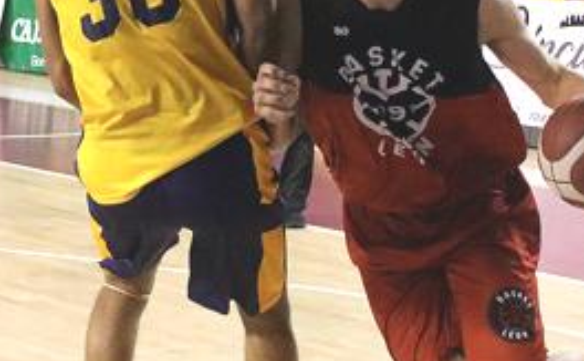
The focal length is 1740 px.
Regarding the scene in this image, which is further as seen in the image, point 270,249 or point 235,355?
point 235,355

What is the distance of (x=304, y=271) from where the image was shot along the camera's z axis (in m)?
7.74

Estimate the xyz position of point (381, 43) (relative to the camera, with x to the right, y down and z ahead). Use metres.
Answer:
(0.19, -0.29, 3.72)

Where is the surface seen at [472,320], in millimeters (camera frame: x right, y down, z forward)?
(384, 297, 3711)

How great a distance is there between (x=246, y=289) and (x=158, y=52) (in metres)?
0.59

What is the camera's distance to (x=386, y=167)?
12.3 feet

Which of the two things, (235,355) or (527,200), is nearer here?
(527,200)

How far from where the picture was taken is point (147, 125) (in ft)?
13.0

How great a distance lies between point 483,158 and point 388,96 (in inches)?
10.1

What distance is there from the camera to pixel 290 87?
3.65 metres

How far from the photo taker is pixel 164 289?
23.4ft

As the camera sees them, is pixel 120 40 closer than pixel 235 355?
Yes

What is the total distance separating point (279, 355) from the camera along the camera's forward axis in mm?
4185

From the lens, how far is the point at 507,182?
3905 millimetres

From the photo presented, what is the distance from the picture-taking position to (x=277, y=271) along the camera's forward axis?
13.4ft

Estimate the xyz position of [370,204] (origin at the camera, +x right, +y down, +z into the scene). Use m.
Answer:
(0.17, 0.05, 3.82)

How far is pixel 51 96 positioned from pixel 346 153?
11.2 m

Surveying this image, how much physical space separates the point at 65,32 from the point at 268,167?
0.56 meters

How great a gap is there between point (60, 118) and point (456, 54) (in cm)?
985

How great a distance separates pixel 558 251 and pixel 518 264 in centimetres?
486

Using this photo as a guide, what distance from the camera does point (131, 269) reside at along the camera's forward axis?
4.13 meters
